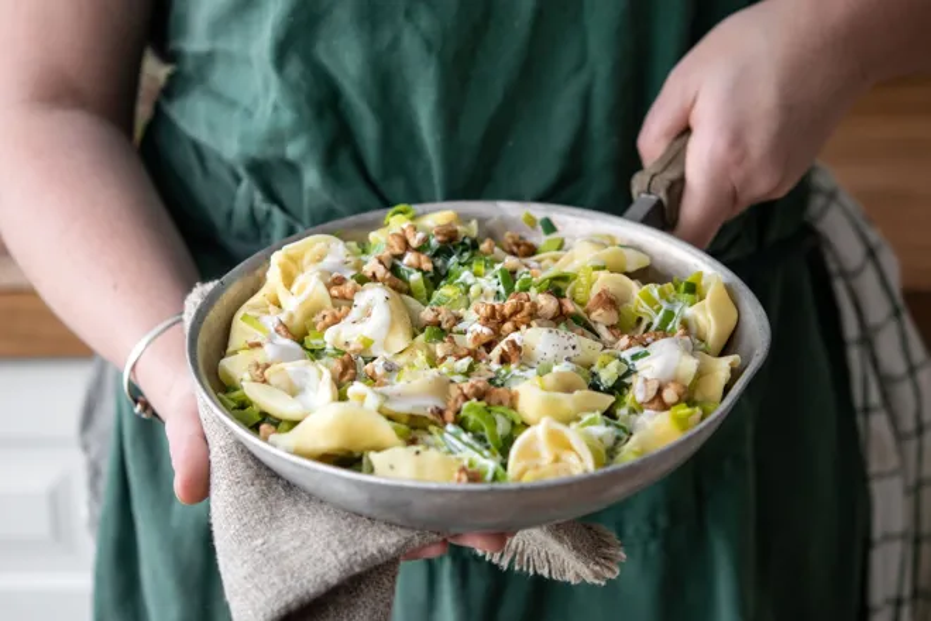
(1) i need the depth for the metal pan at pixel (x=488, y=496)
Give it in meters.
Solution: Depth: 0.690 m.
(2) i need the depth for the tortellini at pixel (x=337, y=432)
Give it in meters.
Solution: Depth: 0.725 m.
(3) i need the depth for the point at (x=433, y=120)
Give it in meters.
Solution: Depth: 0.939 m.
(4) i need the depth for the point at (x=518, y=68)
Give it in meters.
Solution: Depth: 0.939 m.
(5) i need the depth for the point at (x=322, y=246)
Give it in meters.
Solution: Depth: 0.862 m.
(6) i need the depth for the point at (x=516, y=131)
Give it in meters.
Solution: Depth: 0.959 m.
